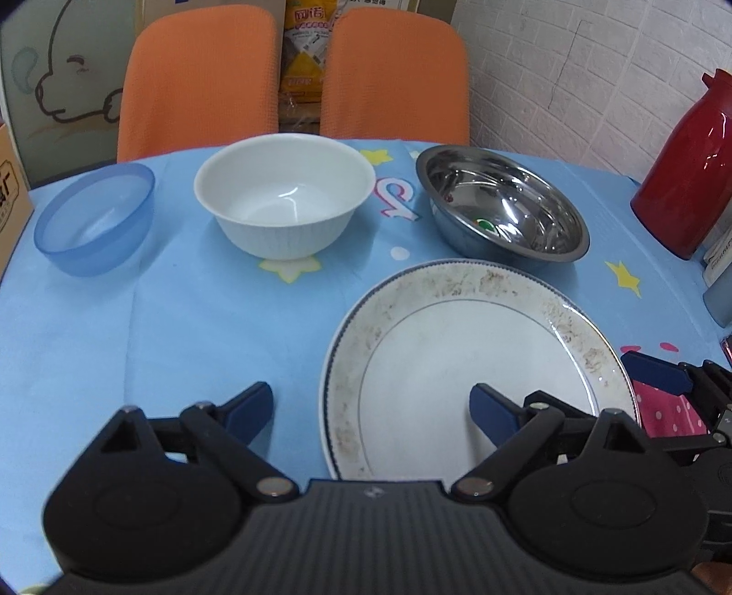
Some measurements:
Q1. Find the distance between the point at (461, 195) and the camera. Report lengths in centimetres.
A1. 26.4 cm

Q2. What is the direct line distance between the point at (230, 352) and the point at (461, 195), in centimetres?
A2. 20.9 cm

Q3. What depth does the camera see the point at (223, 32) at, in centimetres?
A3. 47.3 cm

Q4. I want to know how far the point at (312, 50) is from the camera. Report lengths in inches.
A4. 32.2 in

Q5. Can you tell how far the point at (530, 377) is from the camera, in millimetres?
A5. 186 mm

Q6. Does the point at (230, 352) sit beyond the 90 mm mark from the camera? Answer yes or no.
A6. yes

